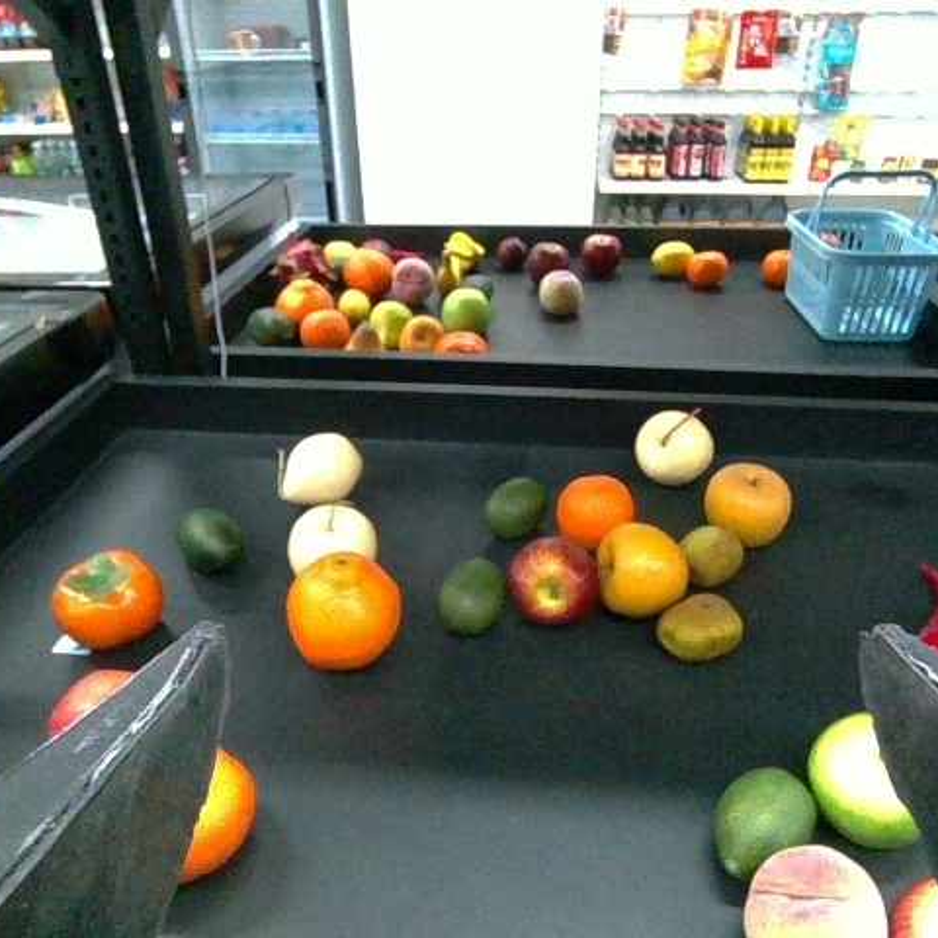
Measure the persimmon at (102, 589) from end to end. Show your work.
True size ≈ 8.1 cm
Edge pixels: (88, 560), (129, 642)
Size in pixels = sqrt((129 - 88)^2 + (642 - 560)^2) = 92 px
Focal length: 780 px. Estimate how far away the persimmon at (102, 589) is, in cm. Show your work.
Depth = focal length * true size / size in pixels = 780 * 8.1 / 92 = 68.7 cm
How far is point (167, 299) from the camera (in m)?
1.02
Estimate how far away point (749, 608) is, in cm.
72.7
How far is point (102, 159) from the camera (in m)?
0.88
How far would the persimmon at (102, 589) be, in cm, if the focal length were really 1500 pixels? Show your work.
Depth = focal length * true size / size in pixels = 1500 * 8.1 / 92 = 132.1 cm
